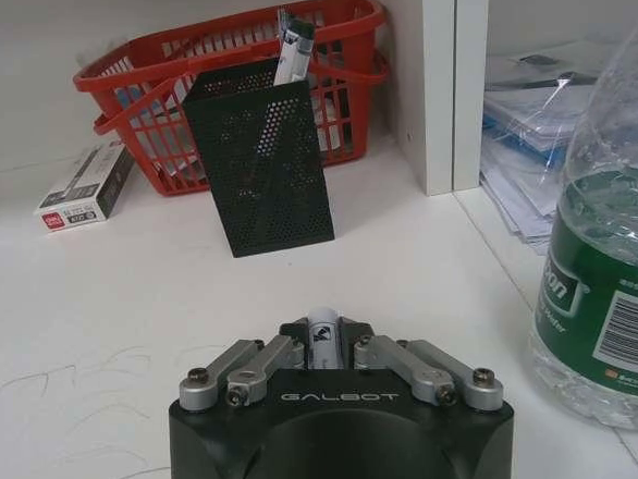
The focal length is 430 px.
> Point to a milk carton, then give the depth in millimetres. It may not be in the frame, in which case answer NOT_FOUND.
NOT_FOUND
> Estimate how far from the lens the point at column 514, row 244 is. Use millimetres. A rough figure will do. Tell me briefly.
The distance between the lens and the point at column 514, row 244 is 262 millimetres.
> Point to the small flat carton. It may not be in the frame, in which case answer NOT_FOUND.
column 84, row 186
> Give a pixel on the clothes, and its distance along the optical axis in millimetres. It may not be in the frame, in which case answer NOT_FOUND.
NOT_FOUND
